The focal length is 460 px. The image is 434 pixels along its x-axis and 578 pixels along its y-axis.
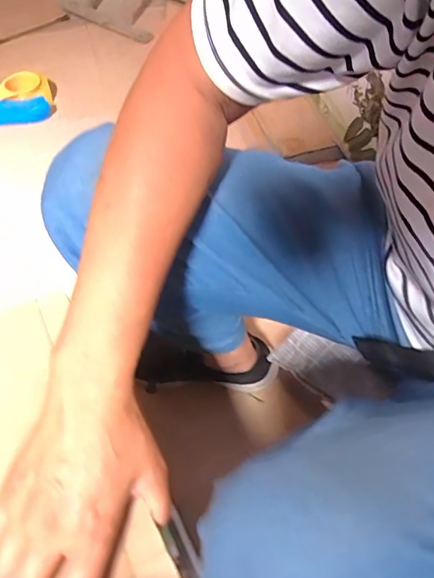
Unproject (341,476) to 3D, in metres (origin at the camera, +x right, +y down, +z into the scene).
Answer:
(0.056, 0.083, 0.218)

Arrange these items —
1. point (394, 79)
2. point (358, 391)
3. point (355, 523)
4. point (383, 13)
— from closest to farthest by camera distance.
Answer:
point (355, 523), point (383, 13), point (394, 79), point (358, 391)

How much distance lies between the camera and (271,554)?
0.661 ft

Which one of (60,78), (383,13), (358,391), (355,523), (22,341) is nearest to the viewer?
(355,523)

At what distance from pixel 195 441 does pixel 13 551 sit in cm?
44.9

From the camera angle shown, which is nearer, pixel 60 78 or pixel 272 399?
pixel 272 399

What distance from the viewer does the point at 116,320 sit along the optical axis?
28.3 centimetres

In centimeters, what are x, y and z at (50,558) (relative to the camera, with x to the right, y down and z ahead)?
(-9.3, 14.7, 26.7)

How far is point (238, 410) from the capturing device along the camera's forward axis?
0.732m

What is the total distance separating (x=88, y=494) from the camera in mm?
270

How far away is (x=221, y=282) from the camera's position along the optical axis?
403 millimetres

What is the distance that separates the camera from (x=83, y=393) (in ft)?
0.915

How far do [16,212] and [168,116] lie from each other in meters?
0.847

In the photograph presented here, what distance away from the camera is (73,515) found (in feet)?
0.875

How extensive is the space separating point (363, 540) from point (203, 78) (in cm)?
26.4

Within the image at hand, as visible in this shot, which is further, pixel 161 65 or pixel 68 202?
pixel 68 202

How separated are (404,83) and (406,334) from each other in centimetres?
20.8

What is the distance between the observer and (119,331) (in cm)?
28.3

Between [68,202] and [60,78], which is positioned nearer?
[68,202]

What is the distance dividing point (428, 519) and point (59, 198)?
0.294 meters

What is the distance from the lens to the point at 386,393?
49.4cm

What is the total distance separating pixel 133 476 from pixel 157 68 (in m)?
0.264

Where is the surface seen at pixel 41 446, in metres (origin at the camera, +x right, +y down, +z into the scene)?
(-0.104, 0.091, 0.278)
